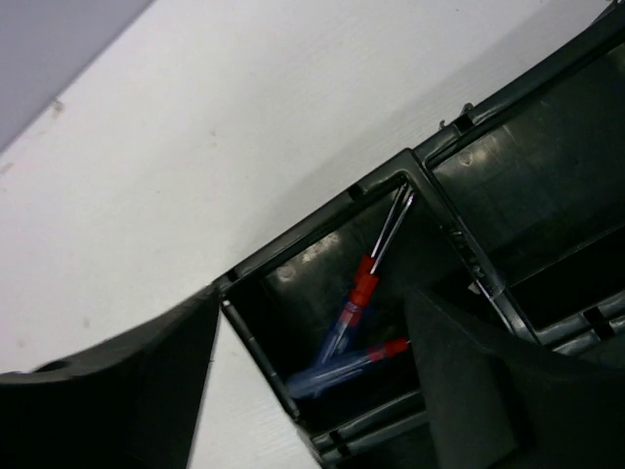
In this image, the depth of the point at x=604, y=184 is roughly 23.9 cm.
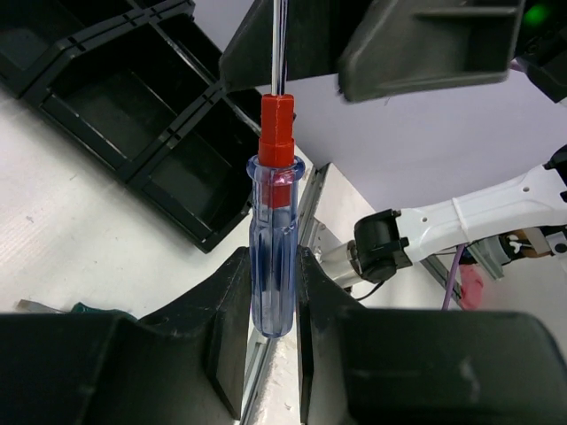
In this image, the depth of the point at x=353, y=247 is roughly 52.9 cm.
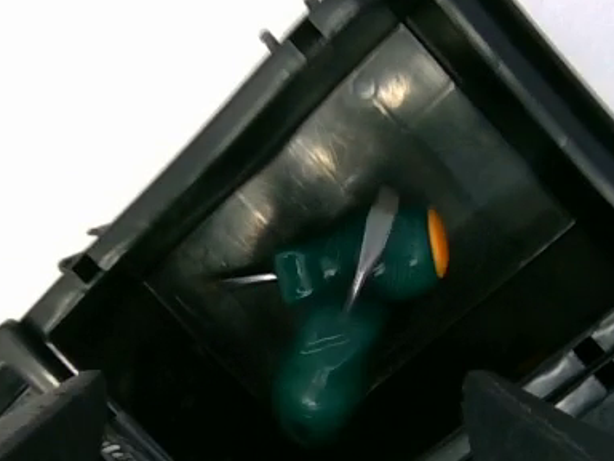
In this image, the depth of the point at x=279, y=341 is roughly 25.5 cm.
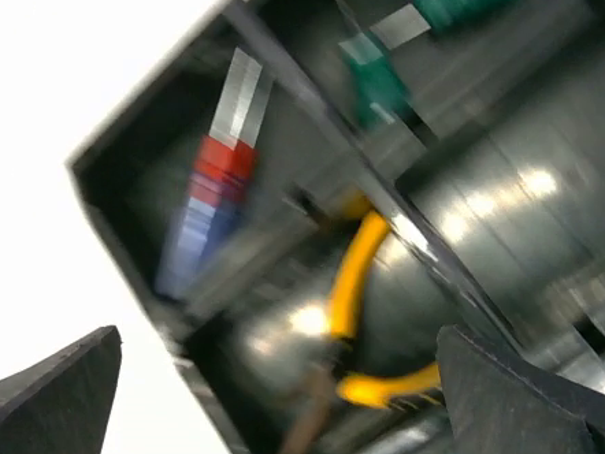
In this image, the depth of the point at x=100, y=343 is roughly 13.1 cm.
